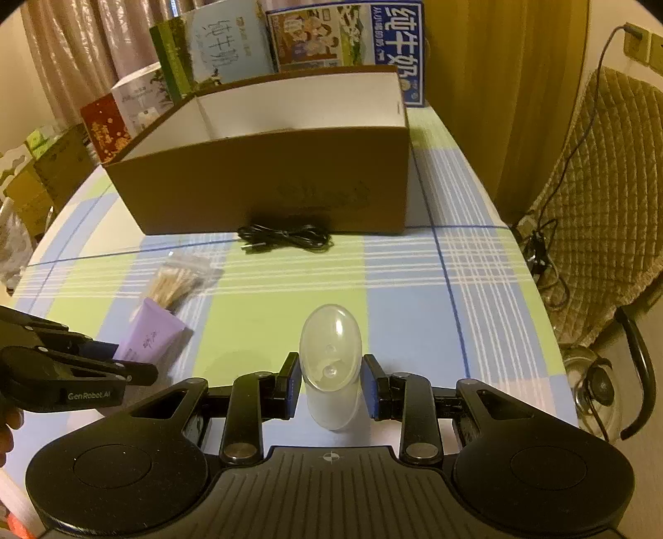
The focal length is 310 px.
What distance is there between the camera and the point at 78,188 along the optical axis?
0.997 meters

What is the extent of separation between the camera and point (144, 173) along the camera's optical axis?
28.0 cm

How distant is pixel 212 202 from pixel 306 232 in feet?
0.355

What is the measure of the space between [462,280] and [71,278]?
51.7 cm

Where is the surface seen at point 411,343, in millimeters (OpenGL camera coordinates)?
(64, -45, -238)

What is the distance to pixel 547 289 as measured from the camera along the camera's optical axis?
0.612m

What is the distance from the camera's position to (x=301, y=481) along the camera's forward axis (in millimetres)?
48

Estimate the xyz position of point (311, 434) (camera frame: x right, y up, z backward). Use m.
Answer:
(-0.014, -0.104, -0.201)

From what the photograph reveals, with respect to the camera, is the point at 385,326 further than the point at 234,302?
No

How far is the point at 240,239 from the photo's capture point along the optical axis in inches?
13.35

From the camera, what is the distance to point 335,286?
283 millimetres

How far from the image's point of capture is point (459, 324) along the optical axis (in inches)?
9.53

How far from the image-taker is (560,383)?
0.191 meters

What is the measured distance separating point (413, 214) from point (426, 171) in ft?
0.311

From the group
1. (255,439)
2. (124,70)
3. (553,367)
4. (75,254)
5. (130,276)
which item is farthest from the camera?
(124,70)

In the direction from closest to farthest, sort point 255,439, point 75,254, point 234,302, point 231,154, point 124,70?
point 255,439
point 231,154
point 234,302
point 75,254
point 124,70

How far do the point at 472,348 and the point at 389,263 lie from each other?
114mm

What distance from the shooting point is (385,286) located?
0.906ft

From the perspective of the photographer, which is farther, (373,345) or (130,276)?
(130,276)

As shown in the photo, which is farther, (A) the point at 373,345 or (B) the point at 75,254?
(B) the point at 75,254

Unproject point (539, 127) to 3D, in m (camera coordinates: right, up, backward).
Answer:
(0.561, 0.429, -0.613)

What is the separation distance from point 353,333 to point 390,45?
0.547m

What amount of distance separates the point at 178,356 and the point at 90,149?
60.05 inches
